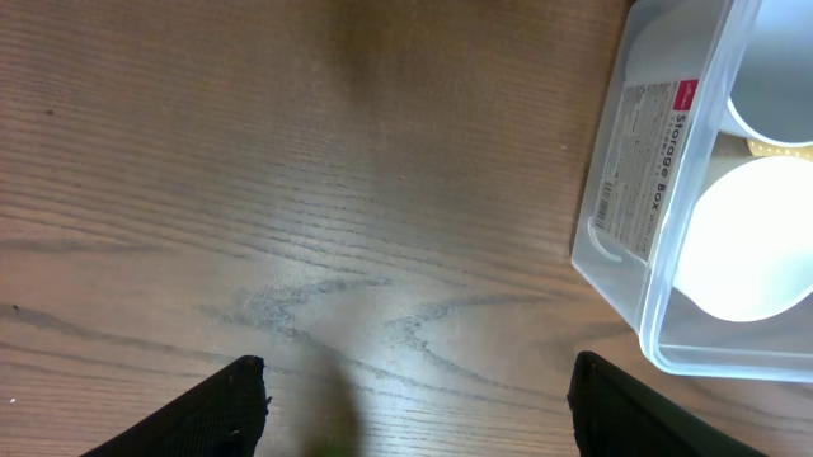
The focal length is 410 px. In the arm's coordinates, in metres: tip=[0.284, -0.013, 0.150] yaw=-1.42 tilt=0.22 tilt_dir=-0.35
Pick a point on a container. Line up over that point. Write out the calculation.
Container: at (687, 36)
Going straight down, the gripper lands at: (379, 215)
Gap right in the image ≈ 0.133 m
Gap up in the image ≈ 0.094 m
Image right, in the arm's axes = (cos(yaw), sin(yaw)) = (cos(-1.42), sin(-1.42)) = (0.150, -0.989)
Image up, in the arm's axes = (-sin(yaw), cos(yaw)) = (0.989, 0.150)
Move = gap right * image right + gap up * image up = 0.133 * (0.150, -0.989) + 0.094 * (0.989, 0.150) = (0.113, -0.117) m
New position = tip + move = (0.284, -0.013) + (0.113, -0.117) = (0.397, -0.130) m
Length of the move = sqrt(0.113^2 + (-0.117)^2) = 0.163 m
Lined up already (within 0.02 m)? 0.163 >= 0.02, so no
